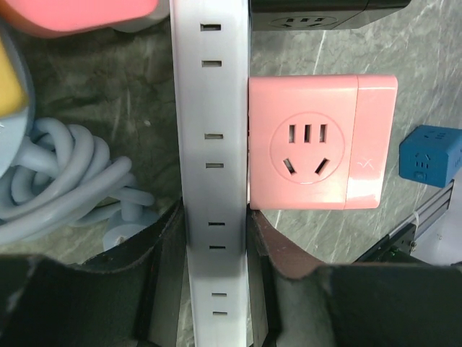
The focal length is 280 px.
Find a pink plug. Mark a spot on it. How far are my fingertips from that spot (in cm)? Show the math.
Where the fingertips would meet: at (218, 209), depth: about 14.9 cm
Pink plug: at (321, 128), depth: about 11.7 cm
Forward = object depth - fingertip depth = 11.7 - 14.9 = -3.2 cm
Right of the fingertips: about 4.4 cm
Down from the fingertips: about -3.7 cm
Total distance = sqrt(forward^2 + right^2 + down^2) = sqrt((-3.2)^2 + 4.4^2 + (-3.7)^2) = 6.6 cm
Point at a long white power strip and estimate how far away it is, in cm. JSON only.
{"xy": [211, 30], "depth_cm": 10.6}
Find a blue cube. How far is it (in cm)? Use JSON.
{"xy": [430, 152], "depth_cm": 36.3}
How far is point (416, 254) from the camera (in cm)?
57.9
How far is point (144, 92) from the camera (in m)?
0.164
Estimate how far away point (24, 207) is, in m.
0.106
